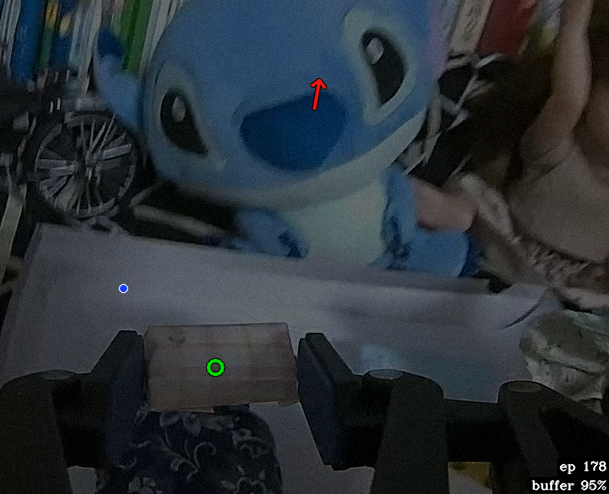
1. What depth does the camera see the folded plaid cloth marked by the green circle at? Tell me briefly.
Approximately 148 millimetres.
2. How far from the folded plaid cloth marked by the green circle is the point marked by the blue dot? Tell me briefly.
That's roughly 168 millimetres.
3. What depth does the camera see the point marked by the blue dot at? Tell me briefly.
Close to 301 millimetres.
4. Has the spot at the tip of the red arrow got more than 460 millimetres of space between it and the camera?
no
